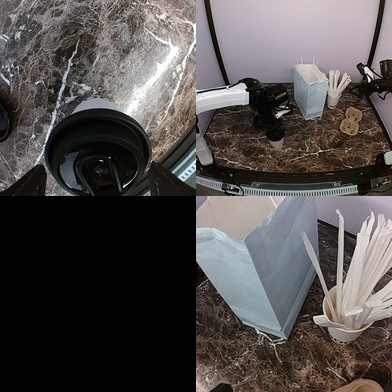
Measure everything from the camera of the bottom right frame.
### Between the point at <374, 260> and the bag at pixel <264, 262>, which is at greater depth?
Between the point at <374, 260> and the bag at pixel <264, 262>, the object deeper in the scene is the point at <374, 260>.

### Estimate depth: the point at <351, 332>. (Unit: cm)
In camera coordinates, the point at <351, 332> has a depth of 26.3 cm.

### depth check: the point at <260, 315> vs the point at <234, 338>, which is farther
Given the point at <260, 315> and the point at <234, 338>, the farther one from the lens is the point at <234, 338>.

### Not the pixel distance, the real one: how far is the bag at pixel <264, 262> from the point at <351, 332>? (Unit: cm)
The Euclidean distance from the bag at pixel <264, 262> to the point at <351, 332> measures 16.2 cm.

